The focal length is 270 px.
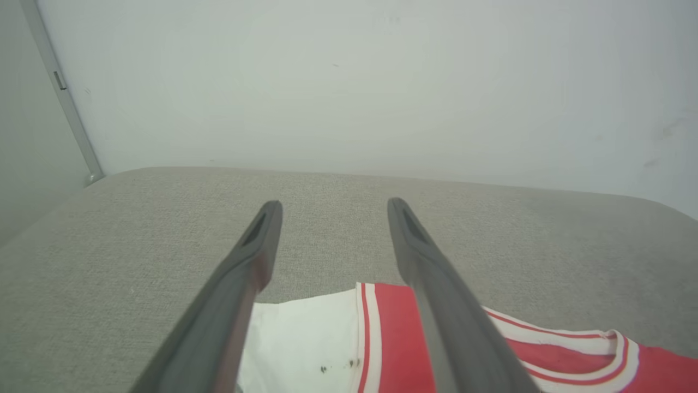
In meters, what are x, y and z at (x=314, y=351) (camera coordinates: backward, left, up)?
(-0.203, 0.024, -0.124)

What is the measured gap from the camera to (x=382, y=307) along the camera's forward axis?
23.6 centimetres

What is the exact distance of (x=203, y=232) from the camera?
11.96 inches

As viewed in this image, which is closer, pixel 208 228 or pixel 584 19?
pixel 208 228

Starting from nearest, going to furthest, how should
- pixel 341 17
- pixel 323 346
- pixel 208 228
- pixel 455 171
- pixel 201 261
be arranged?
pixel 323 346 → pixel 201 261 → pixel 208 228 → pixel 341 17 → pixel 455 171

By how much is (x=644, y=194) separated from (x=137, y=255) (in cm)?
114.5

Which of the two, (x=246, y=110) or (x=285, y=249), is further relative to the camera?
(x=246, y=110)

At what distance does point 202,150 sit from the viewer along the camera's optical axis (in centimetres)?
61.0

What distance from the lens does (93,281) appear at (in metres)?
0.24

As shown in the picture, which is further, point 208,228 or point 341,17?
point 341,17

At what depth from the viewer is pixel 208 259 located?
0.27 m

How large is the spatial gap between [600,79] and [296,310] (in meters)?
0.76

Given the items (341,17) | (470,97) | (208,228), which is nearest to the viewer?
(208,228)

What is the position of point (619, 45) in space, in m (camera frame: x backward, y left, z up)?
(-0.515, -0.562, 0.296)

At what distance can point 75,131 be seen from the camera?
0.55m

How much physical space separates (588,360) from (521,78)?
0.53 m

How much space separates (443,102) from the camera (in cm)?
56.6

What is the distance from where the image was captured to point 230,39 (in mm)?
496

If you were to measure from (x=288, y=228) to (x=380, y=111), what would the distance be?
1.176ft

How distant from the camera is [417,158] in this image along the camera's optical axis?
0.63m

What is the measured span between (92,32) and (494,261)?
2.531 ft

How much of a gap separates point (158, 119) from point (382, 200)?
0.52m

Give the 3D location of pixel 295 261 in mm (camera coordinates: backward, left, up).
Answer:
(-274, 52, -75)
